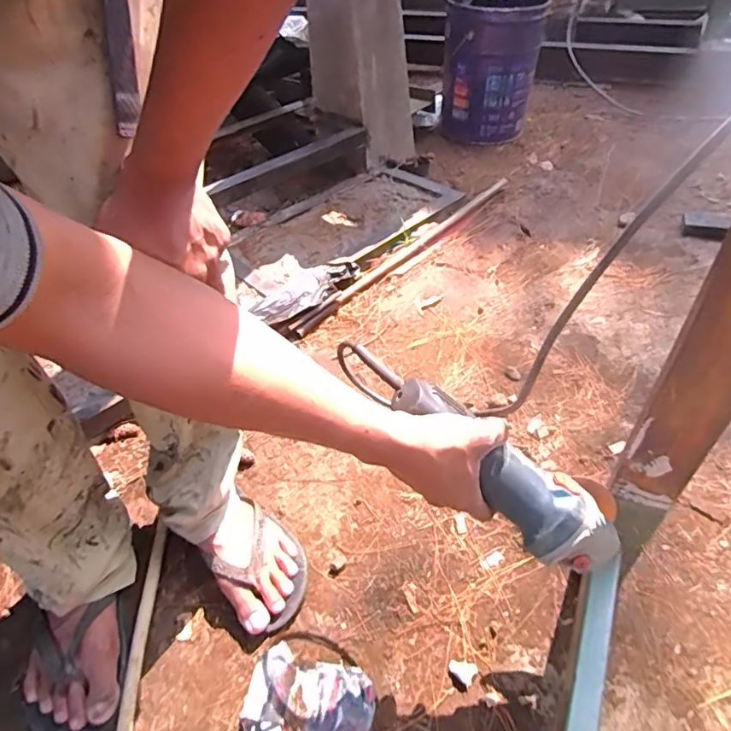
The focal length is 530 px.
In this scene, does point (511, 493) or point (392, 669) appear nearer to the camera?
point (511, 493)

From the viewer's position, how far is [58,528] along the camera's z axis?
59.0cm

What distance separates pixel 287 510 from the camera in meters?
0.790

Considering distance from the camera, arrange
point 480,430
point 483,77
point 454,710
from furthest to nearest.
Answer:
point 483,77 > point 454,710 > point 480,430

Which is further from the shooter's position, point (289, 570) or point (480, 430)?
point (289, 570)

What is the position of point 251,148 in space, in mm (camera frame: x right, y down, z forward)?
(-369, -706, 1682)

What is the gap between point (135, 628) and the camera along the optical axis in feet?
2.193

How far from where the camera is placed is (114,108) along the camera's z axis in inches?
16.11

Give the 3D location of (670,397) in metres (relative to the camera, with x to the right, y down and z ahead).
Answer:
(0.249, 0.026, 0.430)

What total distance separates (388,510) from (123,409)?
0.488 metres

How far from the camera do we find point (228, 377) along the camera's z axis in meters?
0.341

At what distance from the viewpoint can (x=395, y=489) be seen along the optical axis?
31.64 inches

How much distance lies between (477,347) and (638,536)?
0.485 meters

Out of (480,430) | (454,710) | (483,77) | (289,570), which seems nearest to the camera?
(480,430)

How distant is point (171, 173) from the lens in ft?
1.330

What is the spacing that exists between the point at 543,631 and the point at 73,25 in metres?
0.764

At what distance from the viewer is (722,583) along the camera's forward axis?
2.179ft

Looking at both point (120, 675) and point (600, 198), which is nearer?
point (120, 675)

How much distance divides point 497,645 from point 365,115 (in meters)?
1.216

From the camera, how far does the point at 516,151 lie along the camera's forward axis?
1.563 metres

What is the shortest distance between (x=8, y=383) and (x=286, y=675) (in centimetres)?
44.6

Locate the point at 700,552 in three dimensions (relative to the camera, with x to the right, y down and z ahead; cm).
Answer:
(43.6, 24.2, 69.4)

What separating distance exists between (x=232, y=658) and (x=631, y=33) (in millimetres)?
2527
